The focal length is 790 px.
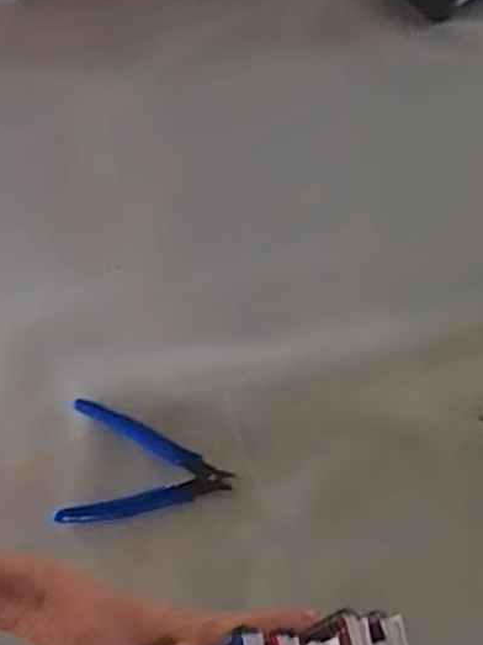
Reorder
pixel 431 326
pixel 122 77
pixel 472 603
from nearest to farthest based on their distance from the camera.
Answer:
pixel 472 603, pixel 431 326, pixel 122 77

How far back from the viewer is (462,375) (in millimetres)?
593

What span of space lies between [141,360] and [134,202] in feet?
0.436

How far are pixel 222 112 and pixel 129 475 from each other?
31.3 centimetres

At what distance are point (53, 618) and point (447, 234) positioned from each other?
0.443 metres

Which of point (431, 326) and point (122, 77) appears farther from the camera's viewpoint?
point (122, 77)

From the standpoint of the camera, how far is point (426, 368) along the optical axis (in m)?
0.593

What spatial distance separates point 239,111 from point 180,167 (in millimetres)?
69

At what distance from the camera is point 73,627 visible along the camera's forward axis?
1.065ft

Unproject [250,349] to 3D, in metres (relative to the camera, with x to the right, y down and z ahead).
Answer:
(0.006, 0.023, 0.590)

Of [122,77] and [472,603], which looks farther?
[122,77]

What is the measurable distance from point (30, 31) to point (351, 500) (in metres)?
0.450

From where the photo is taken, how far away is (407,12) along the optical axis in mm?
733

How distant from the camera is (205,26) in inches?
27.66

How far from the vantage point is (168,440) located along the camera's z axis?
1.759 feet

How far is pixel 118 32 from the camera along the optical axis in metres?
0.698

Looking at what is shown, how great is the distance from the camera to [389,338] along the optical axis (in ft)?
1.975

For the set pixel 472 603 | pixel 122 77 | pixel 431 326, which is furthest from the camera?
pixel 122 77

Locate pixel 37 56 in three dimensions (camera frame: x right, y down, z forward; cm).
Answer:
(-16.5, -20.3, 68.5)

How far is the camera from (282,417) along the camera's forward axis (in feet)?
1.840

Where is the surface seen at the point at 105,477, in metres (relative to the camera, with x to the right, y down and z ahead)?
(-0.091, 0.104, 0.515)

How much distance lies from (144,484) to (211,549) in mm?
63
